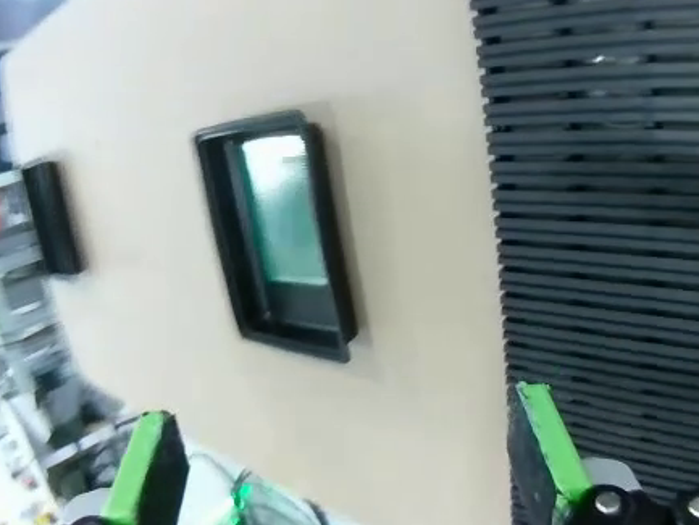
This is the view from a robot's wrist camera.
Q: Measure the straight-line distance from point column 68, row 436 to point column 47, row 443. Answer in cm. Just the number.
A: 12.2
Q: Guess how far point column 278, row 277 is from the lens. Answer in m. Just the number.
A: 0.498
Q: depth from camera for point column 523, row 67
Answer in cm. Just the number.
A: 28.2
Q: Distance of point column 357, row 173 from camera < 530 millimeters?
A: Yes.
